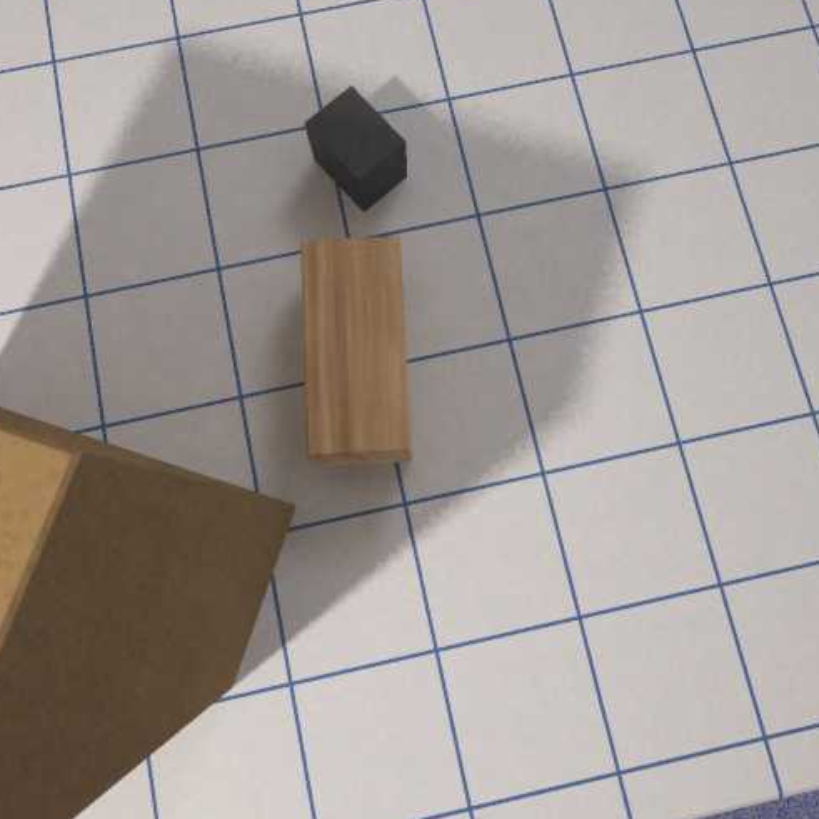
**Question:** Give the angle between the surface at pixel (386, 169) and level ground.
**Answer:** 89 degrees.

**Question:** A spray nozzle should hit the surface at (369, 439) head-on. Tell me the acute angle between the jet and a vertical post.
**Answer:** 0 degrees.

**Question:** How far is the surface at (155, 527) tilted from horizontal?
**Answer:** 90 degrees.

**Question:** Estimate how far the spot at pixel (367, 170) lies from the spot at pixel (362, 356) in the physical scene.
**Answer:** 7 cm.

